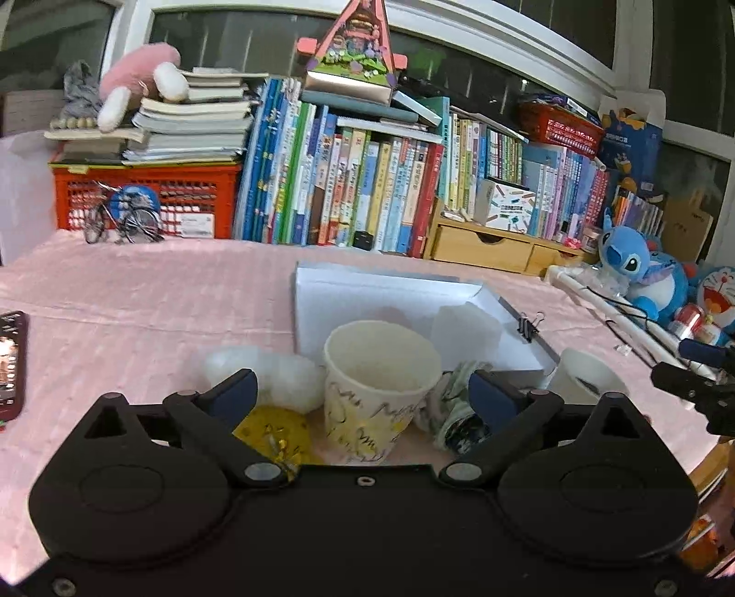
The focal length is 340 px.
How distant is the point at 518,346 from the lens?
1.381 ft

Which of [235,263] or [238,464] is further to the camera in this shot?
[235,263]

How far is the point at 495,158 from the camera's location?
2.261 feet

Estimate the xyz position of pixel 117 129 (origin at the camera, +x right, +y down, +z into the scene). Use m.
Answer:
(-0.390, -0.251, 0.390)

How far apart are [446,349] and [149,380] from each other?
11.11 inches

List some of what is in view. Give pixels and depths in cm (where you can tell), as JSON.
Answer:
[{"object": "quilted pink counter", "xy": [137, 302], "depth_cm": 34.5}, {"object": "scribbled paper cup", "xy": [378, 381]}]

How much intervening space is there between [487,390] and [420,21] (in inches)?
33.21

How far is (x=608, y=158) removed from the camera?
728 millimetres

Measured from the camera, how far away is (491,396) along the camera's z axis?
111 millimetres

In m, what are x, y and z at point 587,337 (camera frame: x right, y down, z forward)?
(0.381, 0.083, 0.497)

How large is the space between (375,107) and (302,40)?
0.227 metres

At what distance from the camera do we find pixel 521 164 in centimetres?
70.3

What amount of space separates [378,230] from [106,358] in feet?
1.790

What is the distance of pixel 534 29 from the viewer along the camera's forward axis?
2.025ft

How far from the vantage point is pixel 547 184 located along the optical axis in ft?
2.228

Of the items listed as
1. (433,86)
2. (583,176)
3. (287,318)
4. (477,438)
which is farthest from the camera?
(583,176)

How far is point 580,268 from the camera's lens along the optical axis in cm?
70.1
